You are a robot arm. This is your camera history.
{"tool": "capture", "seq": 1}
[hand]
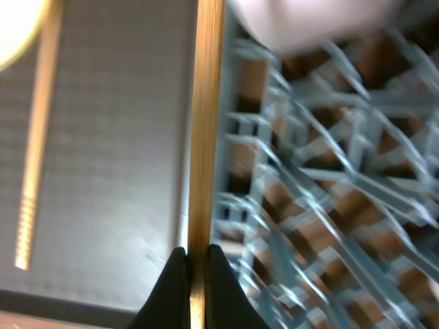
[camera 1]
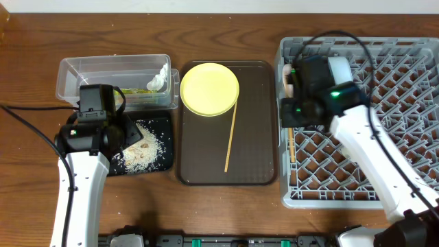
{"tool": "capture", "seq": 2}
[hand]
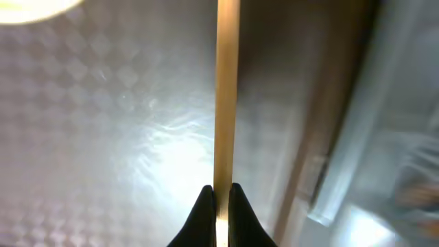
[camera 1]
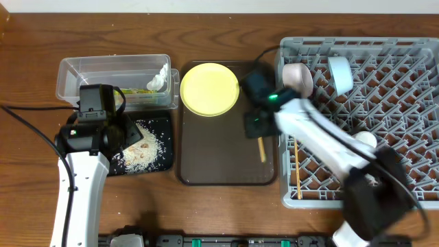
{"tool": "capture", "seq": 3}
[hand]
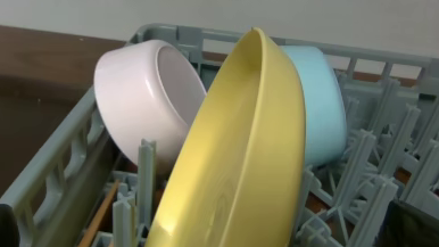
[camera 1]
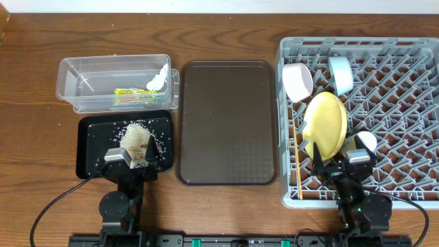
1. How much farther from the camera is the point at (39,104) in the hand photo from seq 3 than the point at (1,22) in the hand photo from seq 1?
20.7 cm
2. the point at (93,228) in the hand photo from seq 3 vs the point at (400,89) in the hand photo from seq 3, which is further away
the point at (400,89) in the hand photo from seq 3
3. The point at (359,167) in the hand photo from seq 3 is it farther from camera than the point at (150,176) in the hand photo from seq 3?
yes
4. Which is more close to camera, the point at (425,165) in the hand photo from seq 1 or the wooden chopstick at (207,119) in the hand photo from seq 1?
the wooden chopstick at (207,119) in the hand photo from seq 1
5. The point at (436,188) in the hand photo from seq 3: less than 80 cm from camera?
yes
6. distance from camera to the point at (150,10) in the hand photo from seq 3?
around 58.7 cm
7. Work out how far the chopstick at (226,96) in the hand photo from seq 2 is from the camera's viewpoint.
around 8.7 cm
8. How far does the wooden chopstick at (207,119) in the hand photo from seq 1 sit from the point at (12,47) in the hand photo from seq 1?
around 23.1 cm
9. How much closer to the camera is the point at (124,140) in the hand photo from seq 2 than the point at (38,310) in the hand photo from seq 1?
10.4 cm
